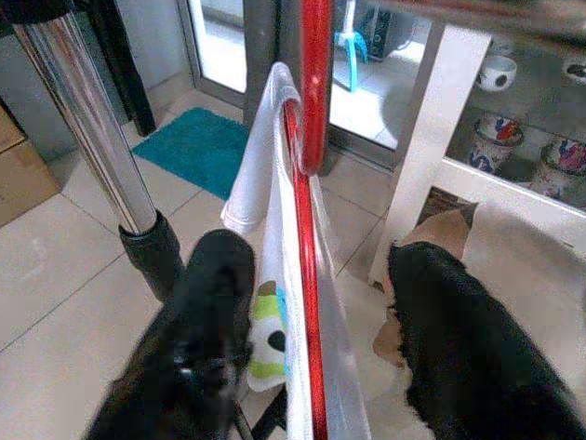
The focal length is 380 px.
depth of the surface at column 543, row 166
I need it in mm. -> 601 mm.
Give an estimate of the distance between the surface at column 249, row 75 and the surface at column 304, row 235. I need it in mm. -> 1053 mm.
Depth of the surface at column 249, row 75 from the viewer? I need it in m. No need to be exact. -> 1.06 m.
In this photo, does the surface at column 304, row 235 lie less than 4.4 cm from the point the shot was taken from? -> Nope.
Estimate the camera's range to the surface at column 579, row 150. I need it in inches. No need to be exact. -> 22 in.
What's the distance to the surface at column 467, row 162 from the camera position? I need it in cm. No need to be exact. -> 65 cm.
